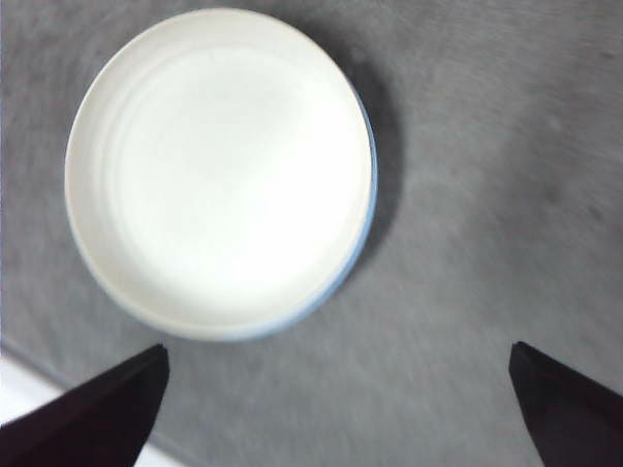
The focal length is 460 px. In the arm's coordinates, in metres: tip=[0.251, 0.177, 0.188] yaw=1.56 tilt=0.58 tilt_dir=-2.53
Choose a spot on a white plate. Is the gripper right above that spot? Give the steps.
White plate: pixel (216, 164)
Going straight down, the gripper lands at: (437, 321)
Offset right in the picture ≈ -0.144 m
Offset up in the picture ≈ 0.101 m
Picture right, in the arm's axes = (cos(yaw), sin(yaw)) = (cos(1.56), sin(1.56)) = (0.011, 1.000)
Picture up, in the arm's axes = (-sin(yaw), cos(yaw)) = (-1.000, 0.011)
Move = offset right × picture right + offset up × picture up = -0.144 × (0.011, 1.000) + 0.101 × (-1.000, 0.011) = (-0.103, -0.143) m
Goal = tip + move = (0.251, 0.177) + (-0.103, -0.143) = (0.148, 0.034) m
Distance to move = √((-0.103)² + (-0.143)²) = 0.176 m
Lined up (within 0.02 m)? 0.176 ≥ 0.02, so no
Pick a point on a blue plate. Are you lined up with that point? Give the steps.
Blue plate: pixel (364, 185)
Going straight down, the gripper lands at: (437, 321)
Offset right in the picture ≈ -0.037 m
Offset up in the picture ≈ 0.079 m
Picture right, in the arm's axes = (cos(yaw), sin(yaw)) = (cos(1.56), sin(1.56)) = (0.011, 1.000)
Picture up, in the arm's axes = (-sin(yaw), cos(yaw)) = (-1.000, 0.011)
Move = offset right × picture right + offset up × picture up = -0.037 × (0.011, 1.000) + 0.079 × (-1.000, 0.011) = (-0.079, -0.036) m
Goal = tip + move = (0.251, 0.177) + (-0.079, -0.036) = (0.172, 0.141) m
Distance to move = √((-0.079)² + (-0.036)²) = 0.087 m
Lined up (within 0.02 m)? 0.087 ≥ 0.02, so no
